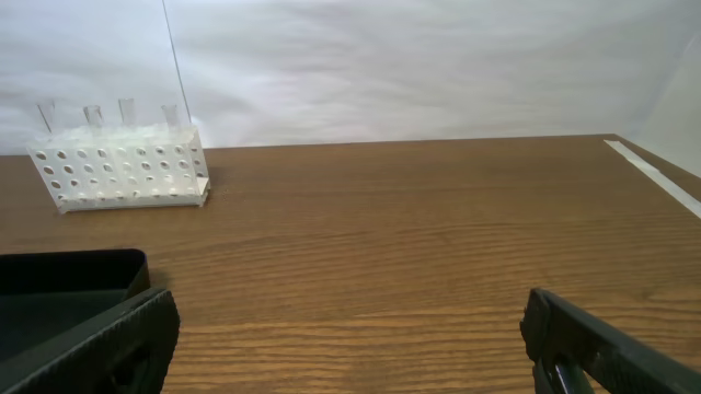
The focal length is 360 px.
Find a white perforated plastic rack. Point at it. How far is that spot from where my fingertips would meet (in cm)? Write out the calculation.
Where the fingertips would meet: pixel (352, 307), depth ≈ 9.8 cm
White perforated plastic rack: pixel (111, 167), depth ≈ 41.7 cm
Forward = object depth − fingertip depth = 41.7 − 9.8 = 31.9 cm
Right of the fingertips ≈ -28.2 cm
Down from the fingertips ≈ -6.8 cm
Straight-line distance = √(forward² + right² + down²) = √(31.9² + (-28.2)² + (-6.8)²) = 43.1 cm
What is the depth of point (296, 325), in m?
0.30
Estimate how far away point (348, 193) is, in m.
0.49
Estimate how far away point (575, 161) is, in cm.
57.1
